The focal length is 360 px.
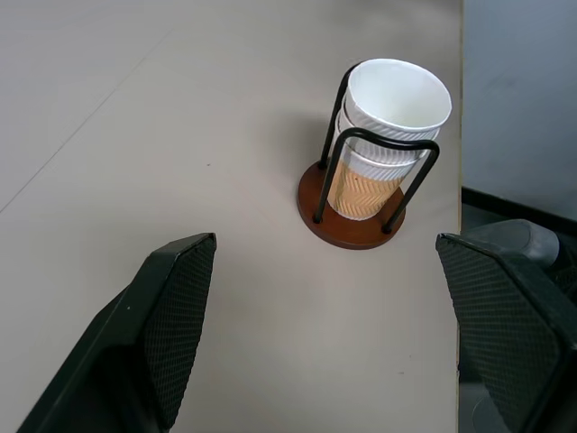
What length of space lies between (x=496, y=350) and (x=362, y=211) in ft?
0.77

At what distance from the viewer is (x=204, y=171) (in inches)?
14.07

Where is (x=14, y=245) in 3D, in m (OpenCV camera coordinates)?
(-0.236, 0.023, 0.302)

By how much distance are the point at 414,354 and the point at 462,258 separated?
22.4cm

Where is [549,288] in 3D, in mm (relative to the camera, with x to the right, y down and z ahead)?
(50, 13, 68)

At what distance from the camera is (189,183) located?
0.35 m

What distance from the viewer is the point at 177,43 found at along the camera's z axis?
1.499ft

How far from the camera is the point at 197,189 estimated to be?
346 millimetres

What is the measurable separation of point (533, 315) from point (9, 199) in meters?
0.40

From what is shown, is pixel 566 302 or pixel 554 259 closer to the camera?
pixel 566 302

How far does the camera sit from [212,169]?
36.0cm

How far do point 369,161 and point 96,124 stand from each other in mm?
298

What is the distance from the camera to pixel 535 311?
0.208ft

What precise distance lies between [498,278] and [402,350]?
235mm

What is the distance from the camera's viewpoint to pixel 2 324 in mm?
271

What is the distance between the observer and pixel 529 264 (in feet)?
0.24

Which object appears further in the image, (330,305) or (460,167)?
(460,167)

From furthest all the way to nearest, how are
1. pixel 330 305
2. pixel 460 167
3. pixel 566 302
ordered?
pixel 460 167
pixel 330 305
pixel 566 302

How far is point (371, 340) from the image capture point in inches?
11.28

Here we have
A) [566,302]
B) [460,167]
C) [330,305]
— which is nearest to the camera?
[566,302]

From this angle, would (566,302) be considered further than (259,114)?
No

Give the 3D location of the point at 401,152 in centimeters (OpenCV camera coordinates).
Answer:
(7.5, -4.4, 23.7)

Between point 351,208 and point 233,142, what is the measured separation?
0.15 meters
